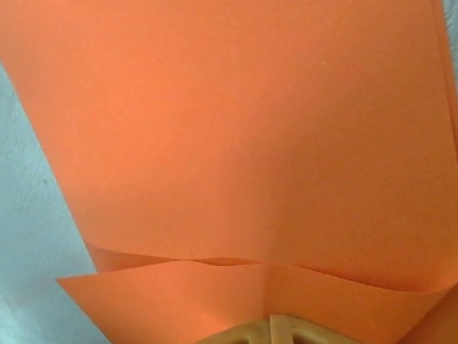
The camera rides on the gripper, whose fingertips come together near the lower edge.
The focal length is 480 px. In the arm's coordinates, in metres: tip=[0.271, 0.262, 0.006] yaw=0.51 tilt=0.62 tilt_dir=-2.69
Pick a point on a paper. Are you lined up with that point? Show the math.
Paper: at (239, 96)
Going straight down, the gripper lands at: (276, 339)
Gap right in the image ≈ -0.005 m
Gap up in the image ≈ 0.049 m
Image right, in the arm's axes = (cos(yaw), sin(yaw)) = (cos(0.51), sin(0.51)) = (0.873, 0.488)
Image up, in the arm's axes = (-sin(yaw), cos(yaw)) = (-0.488, 0.873)
Move = gap right × image right + gap up × image up = -0.005 × (0.873, 0.488) + 0.049 × (-0.488, 0.873) = (-0.028, 0.040) m
New position = tip + move = (0.271, 0.262) + (-0.028, 0.040) = (0.243, 0.302) m
Length of the move = √((-0.028)² + 0.040²) = 0.049 m
Lined up (within 0.02 m)? 0.049 ≥ 0.02, so no
